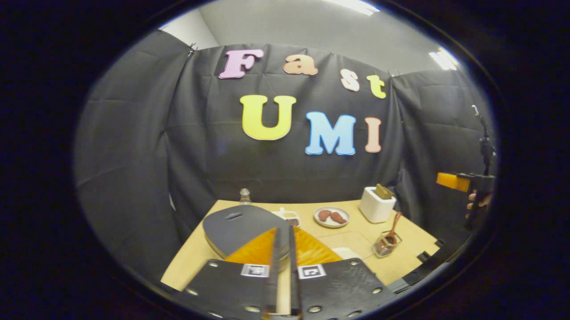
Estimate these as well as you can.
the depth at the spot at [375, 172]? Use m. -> Its depth is about 1.002 meters.
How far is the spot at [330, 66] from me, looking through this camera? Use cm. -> I'd say 80.5 centimeters.
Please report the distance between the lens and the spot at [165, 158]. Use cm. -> The camera is 67.7 centimeters from the spot at [165, 158].
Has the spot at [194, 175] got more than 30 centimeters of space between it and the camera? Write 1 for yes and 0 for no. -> 1
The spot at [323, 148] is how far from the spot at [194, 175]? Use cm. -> About 86.5 centimeters.
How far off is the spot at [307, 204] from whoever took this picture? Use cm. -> The spot at [307, 204] sits about 88.9 centimeters away.
